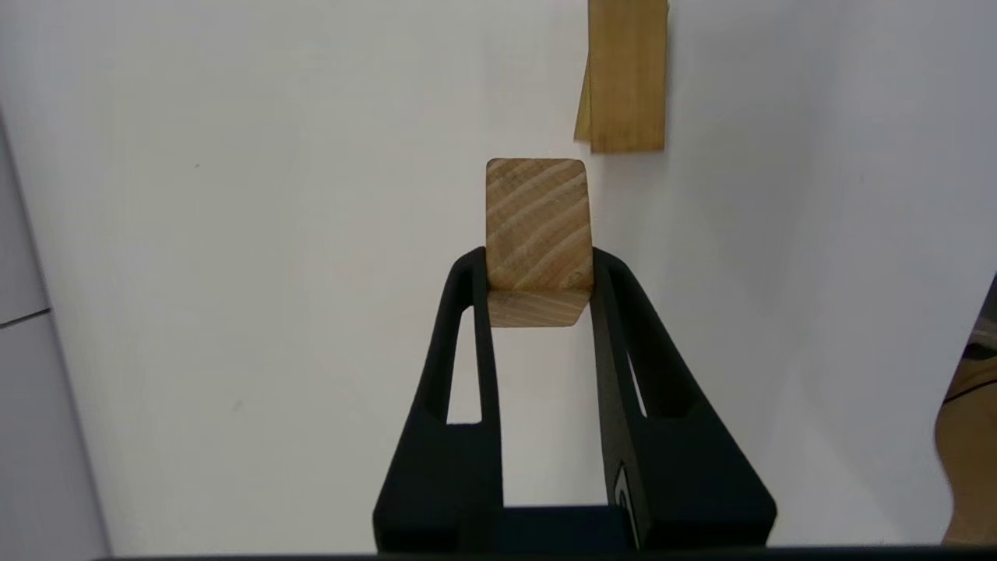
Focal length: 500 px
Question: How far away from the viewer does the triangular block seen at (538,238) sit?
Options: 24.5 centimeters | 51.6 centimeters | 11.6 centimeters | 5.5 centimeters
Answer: 11.6 centimeters

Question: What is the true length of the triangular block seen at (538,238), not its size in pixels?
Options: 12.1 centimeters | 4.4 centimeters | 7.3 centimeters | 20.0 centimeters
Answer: 4.4 centimeters

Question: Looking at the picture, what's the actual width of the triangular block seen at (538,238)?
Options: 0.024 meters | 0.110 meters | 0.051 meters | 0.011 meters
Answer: 0.024 meters

